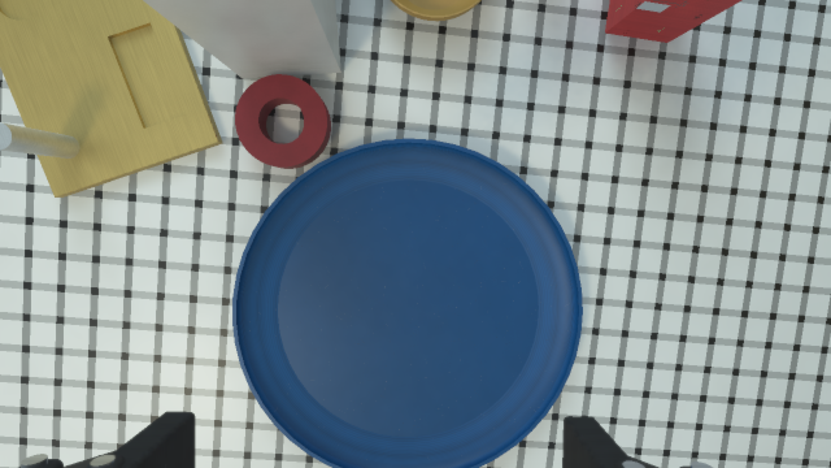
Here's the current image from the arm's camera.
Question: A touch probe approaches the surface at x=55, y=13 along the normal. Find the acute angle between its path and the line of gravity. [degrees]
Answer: 0

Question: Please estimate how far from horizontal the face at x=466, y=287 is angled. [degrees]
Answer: 0

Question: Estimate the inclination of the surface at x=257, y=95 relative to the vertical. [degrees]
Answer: 90

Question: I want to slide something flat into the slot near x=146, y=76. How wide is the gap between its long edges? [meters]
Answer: 0.03

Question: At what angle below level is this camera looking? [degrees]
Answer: 85

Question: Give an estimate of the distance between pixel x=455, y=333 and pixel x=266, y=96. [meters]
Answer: 0.22

